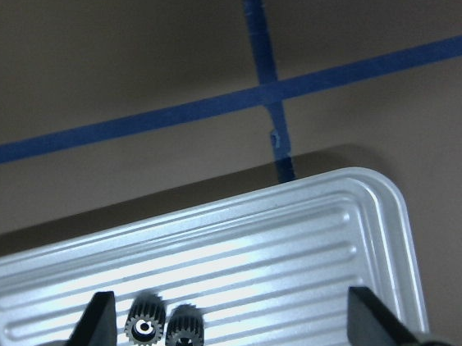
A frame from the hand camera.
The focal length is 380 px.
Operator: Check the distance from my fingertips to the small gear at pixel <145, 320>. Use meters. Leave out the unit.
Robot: 0.074
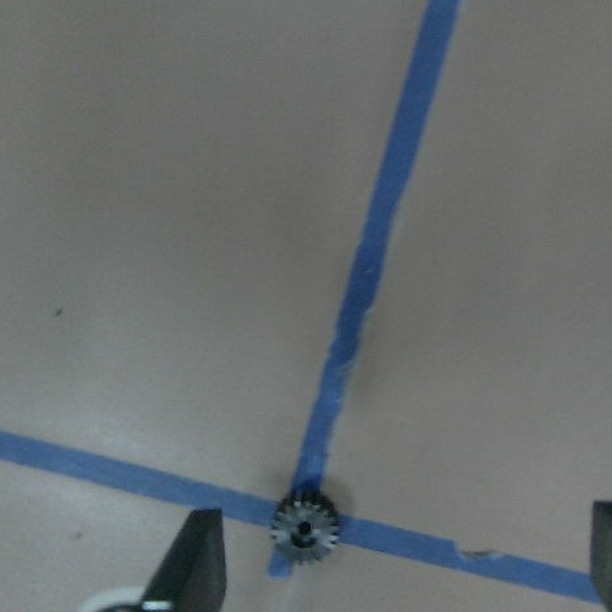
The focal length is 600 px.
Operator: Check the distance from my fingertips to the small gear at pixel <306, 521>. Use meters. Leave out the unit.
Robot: 0.055
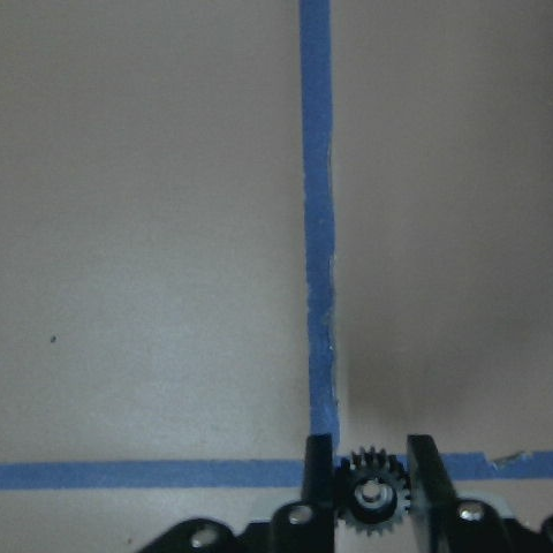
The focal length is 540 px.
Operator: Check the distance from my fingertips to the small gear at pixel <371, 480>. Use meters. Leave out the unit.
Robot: 0.011
